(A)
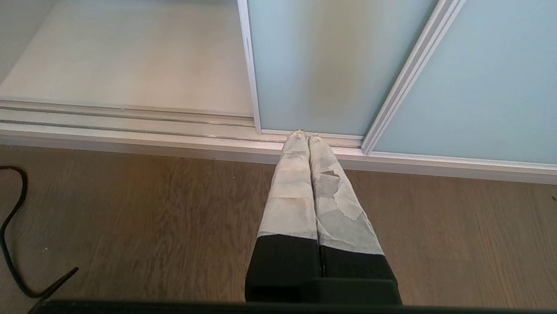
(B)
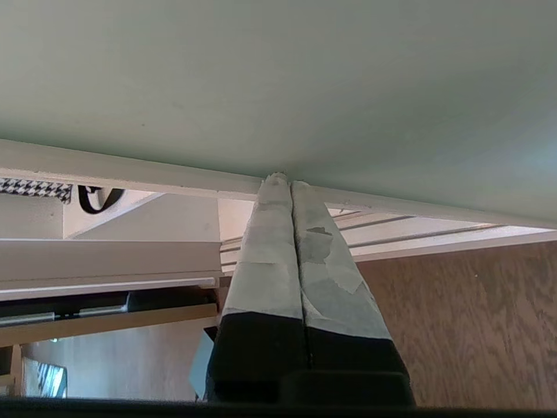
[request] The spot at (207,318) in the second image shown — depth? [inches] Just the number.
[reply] 50.8
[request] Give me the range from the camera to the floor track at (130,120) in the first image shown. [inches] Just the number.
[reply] 29.3
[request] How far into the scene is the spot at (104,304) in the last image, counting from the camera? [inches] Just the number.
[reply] 41.9
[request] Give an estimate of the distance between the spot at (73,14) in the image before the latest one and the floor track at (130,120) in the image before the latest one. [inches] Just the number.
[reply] 19.0
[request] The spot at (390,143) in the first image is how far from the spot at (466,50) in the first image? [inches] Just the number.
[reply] 11.0
